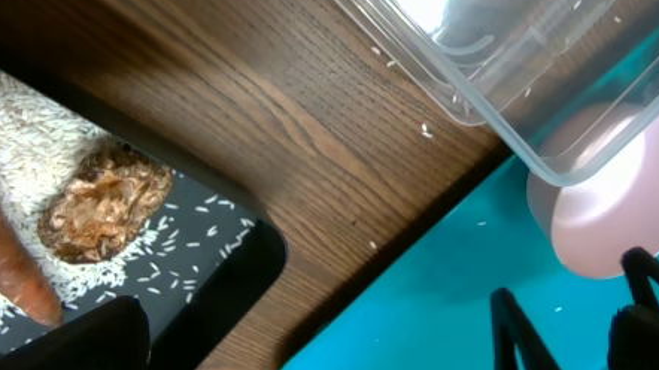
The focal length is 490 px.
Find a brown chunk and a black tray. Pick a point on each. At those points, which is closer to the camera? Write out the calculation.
Brown chunk: at (112, 197), depth ≈ 21.8 cm
Black tray: at (191, 327), depth ≈ 27.5 cm
Depths: 21.8 < 27.5
Closer: brown chunk
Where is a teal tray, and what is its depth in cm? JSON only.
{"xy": [397, 361], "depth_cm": 36.0}
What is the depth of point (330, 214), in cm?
29.0
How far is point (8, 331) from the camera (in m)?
0.25
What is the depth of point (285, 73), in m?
0.25
